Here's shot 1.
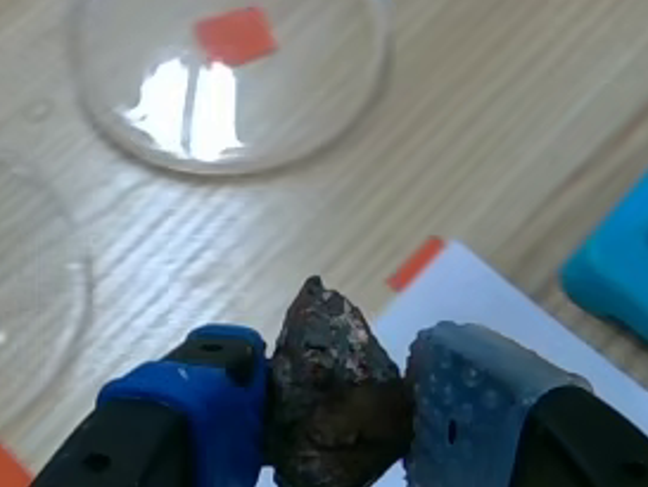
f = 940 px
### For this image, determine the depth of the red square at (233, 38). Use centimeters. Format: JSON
{"result_cm": 28.0}

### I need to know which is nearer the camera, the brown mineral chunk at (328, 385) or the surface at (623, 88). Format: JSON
{"result": "brown mineral chunk at (328, 385)"}

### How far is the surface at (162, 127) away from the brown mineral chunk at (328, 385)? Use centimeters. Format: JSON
{"result_cm": 15.3}

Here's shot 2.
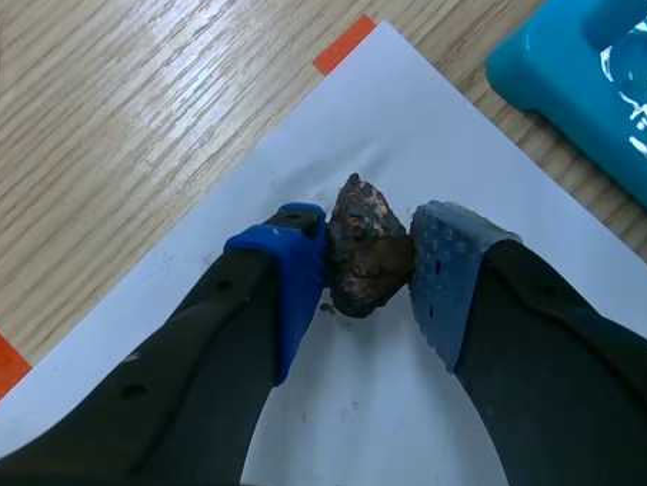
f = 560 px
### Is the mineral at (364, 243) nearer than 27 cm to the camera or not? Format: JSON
{"result": true}

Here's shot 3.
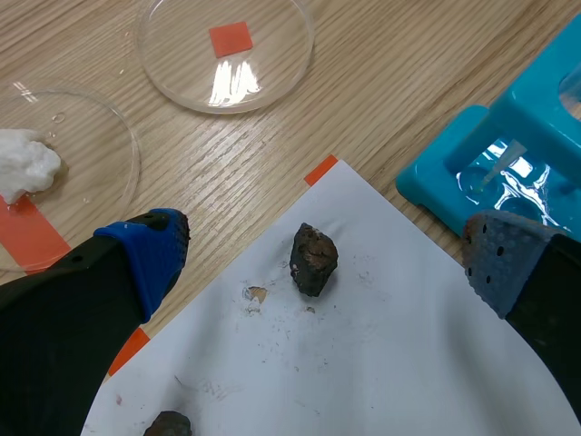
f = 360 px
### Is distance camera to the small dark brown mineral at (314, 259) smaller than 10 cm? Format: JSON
{"result": false}

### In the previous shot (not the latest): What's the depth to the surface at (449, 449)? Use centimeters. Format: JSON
{"result_cm": 12.7}

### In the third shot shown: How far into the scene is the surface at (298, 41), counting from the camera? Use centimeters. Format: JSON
{"result_cm": 19.4}

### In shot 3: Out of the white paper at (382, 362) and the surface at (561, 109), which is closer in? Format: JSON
{"result": "surface at (561, 109)"}

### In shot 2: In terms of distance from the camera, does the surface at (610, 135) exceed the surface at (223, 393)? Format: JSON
{"result": true}

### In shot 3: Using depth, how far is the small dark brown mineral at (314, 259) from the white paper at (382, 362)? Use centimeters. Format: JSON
{"result_cm": 5.2}

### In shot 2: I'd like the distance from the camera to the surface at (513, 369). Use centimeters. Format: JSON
{"result_cm": 10.1}

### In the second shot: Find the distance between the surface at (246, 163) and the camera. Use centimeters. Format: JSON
{"result_cm": 13.3}

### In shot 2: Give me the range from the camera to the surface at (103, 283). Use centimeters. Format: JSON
{"result_cm": 12.8}

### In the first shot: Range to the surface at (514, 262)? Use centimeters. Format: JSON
{"result_cm": 24.5}

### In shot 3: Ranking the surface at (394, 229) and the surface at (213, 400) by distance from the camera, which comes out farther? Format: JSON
{"result": "surface at (394, 229)"}

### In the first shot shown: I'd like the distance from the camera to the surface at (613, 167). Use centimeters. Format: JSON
{"result_cm": 25.9}

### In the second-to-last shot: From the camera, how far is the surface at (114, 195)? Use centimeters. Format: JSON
{"result_cm": 13.0}

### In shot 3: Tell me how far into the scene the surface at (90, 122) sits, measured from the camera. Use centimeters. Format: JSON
{"result_cm": 17.3}

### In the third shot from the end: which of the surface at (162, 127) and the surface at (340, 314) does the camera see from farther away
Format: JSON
{"result": "surface at (162, 127)"}

